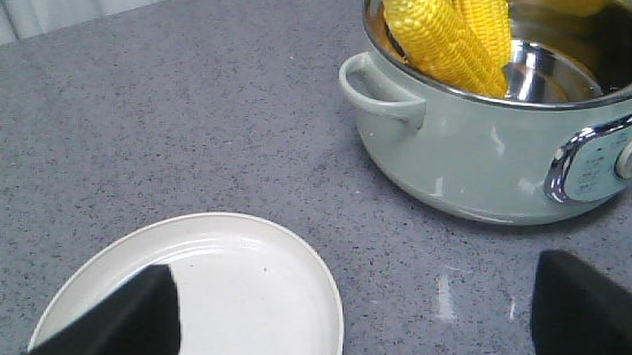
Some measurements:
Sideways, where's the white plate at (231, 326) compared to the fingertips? Left by 8.2 cm.
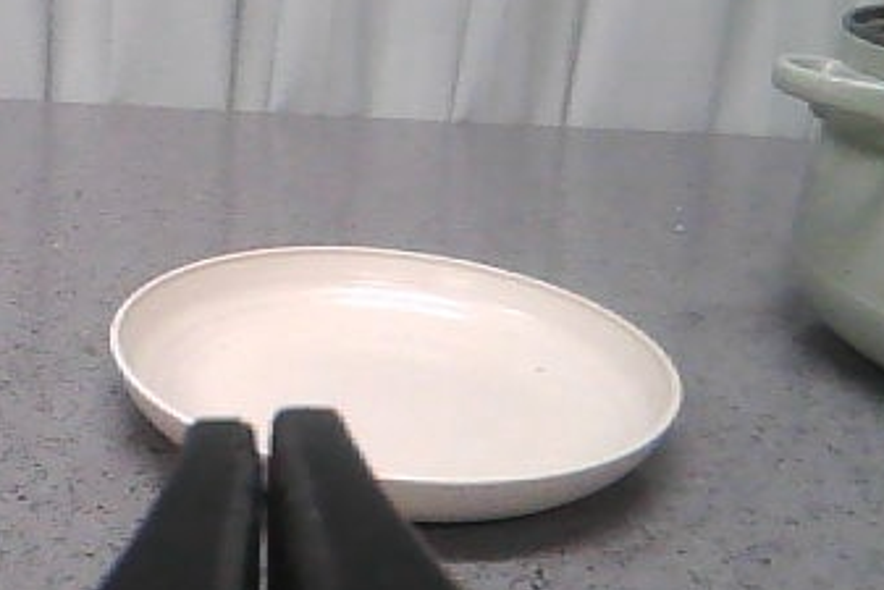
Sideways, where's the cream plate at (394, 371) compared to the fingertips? Right by 5.3 cm.
